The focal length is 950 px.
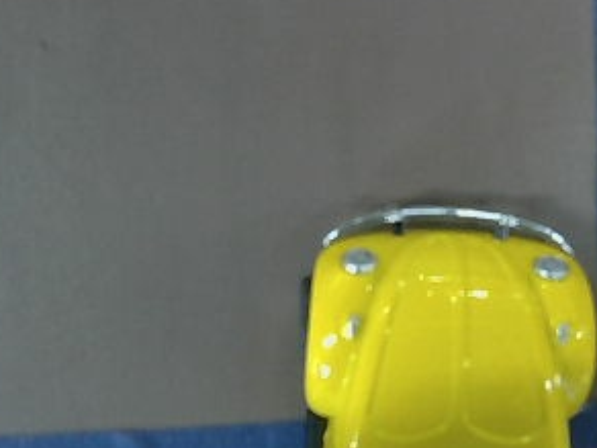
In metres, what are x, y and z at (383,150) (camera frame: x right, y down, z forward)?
(0.015, -0.013, 0.169)

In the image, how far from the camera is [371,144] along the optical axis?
16.9 centimetres

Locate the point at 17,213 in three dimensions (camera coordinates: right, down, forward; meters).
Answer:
(-0.050, -0.002, 0.172)

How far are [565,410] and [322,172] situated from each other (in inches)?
2.32

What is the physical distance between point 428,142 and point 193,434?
0.224 feet

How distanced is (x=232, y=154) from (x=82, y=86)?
0.03 m

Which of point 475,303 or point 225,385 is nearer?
point 475,303

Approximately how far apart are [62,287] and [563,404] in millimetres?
89

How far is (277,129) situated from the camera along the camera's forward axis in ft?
0.56

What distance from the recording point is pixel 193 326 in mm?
173

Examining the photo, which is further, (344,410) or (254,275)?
(254,275)

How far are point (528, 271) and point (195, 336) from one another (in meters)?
0.06

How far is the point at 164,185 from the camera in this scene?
171 millimetres

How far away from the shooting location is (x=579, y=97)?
6.60 inches

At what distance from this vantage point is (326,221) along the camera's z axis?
0.17 m

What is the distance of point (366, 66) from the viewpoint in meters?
0.17

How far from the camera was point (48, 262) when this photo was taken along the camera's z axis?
173 mm

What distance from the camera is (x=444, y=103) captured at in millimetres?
168

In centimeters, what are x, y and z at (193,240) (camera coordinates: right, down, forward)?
(-1.9, 0.3, 17.2)

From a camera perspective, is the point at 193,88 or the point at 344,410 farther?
the point at 193,88
